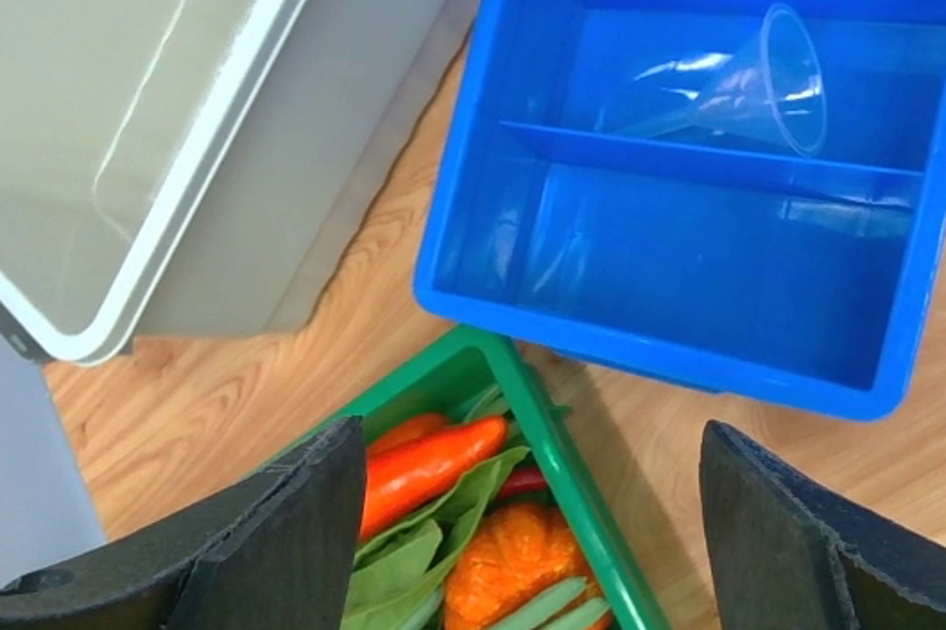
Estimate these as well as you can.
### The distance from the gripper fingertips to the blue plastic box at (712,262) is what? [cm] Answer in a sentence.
The blue plastic box lies roughly 23.5 cm from the fingertips.

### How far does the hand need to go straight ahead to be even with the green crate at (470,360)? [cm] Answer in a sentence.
For the fingertips to be even with the green crate, the arm must advance 14.0 cm.

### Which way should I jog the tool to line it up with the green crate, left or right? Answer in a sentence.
To center on the green crate, the arm must translate left.

